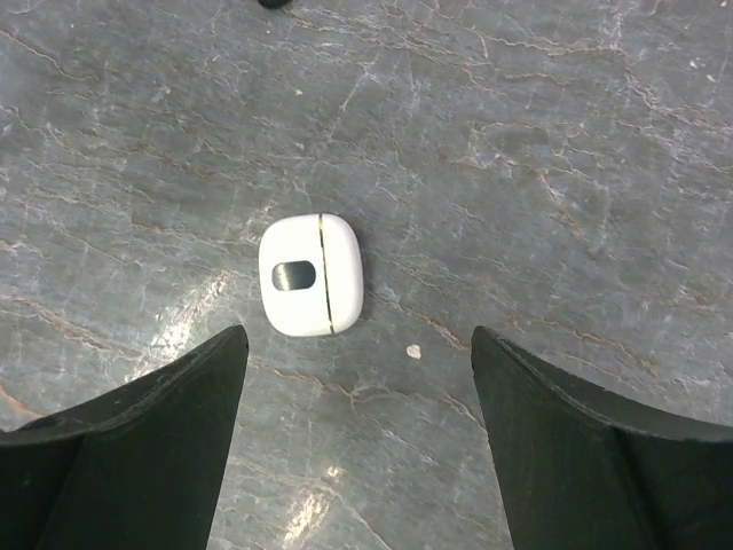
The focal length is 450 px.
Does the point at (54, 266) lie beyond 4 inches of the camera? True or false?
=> true
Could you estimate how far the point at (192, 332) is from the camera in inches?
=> 8.4
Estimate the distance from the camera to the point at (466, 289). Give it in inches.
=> 8.3
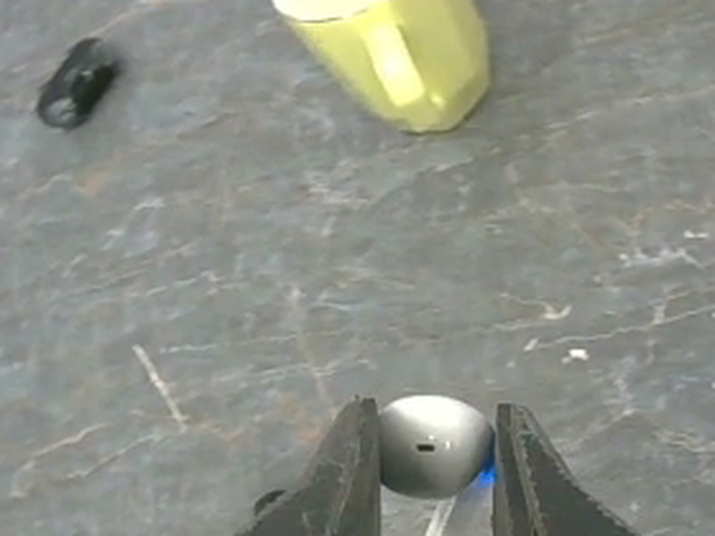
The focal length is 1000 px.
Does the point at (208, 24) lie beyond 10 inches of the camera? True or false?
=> true
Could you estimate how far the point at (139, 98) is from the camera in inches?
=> 26.4
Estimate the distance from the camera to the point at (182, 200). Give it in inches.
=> 23.8
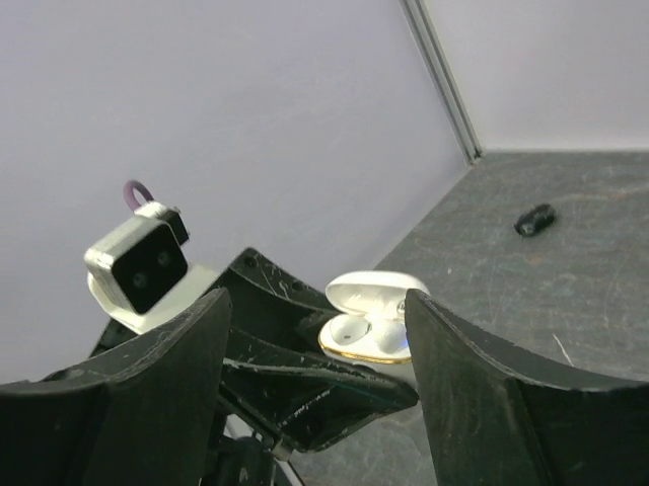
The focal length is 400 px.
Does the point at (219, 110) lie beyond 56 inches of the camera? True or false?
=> false
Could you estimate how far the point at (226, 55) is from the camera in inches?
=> 24.5
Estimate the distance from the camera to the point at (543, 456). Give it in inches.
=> 2.4
